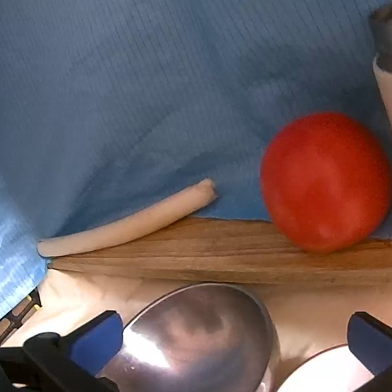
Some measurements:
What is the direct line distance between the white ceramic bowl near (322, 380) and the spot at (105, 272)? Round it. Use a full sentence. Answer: The vector from the white ceramic bowl near (322, 380) to the spot at (105, 272) has a length of 23 cm.
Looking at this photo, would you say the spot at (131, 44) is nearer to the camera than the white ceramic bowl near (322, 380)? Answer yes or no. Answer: no
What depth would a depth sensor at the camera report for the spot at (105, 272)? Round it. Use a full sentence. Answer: The distance from the camera to the spot at (105, 272) is 33 cm.
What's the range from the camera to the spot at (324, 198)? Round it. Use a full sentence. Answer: In camera coordinates, the spot at (324, 198) has a depth of 16 cm.
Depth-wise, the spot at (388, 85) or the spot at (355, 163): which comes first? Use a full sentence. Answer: Between the spot at (388, 85) and the spot at (355, 163), the one more in the foreground is the spot at (388, 85).
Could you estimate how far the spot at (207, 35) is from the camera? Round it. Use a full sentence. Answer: From where the picture was taken, the spot at (207, 35) is about 20 cm away.
